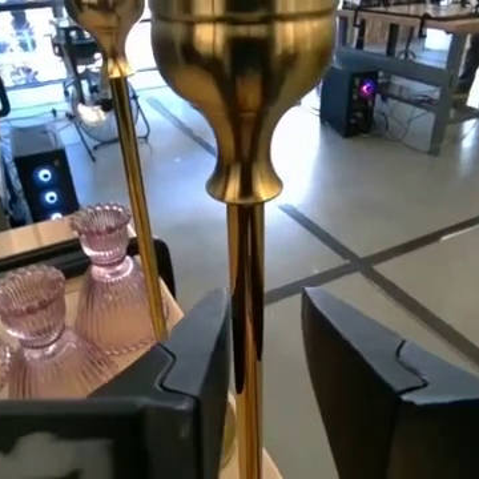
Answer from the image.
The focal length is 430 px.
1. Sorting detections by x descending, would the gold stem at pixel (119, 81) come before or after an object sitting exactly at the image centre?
After.
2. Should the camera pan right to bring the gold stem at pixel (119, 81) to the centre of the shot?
No.
